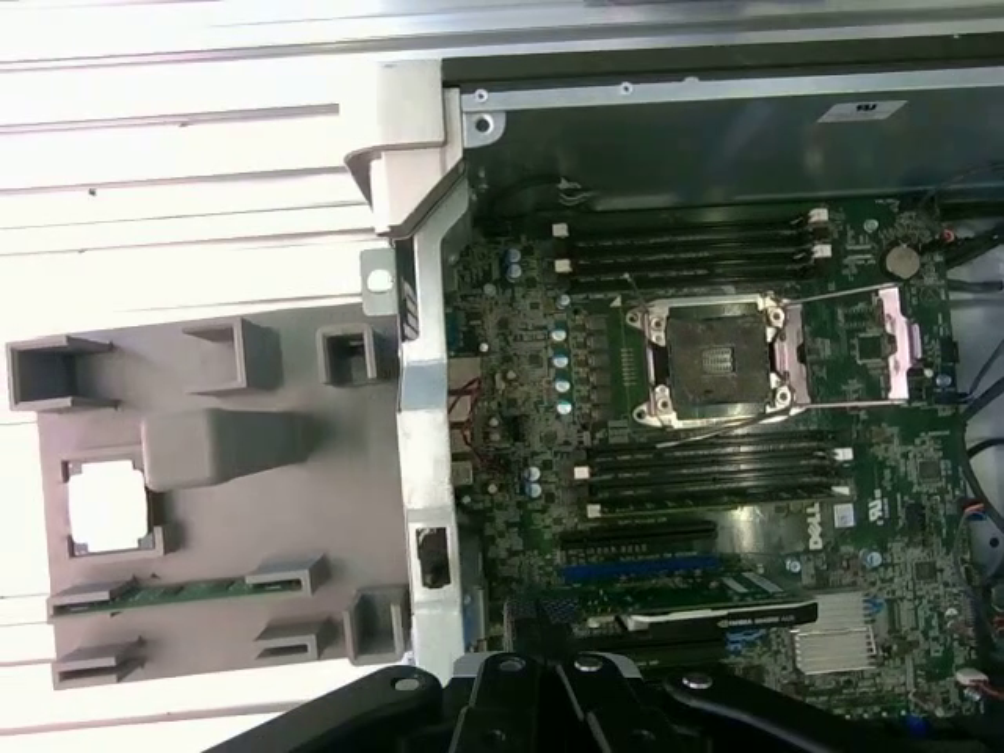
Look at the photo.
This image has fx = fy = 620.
<question>Determine whether the cpu is narrower than 0.032 m.</question>
<answer>no</answer>
<question>What's the depth of the cpu in this frame, in m? Just the number.</question>
<answer>0.349</answer>
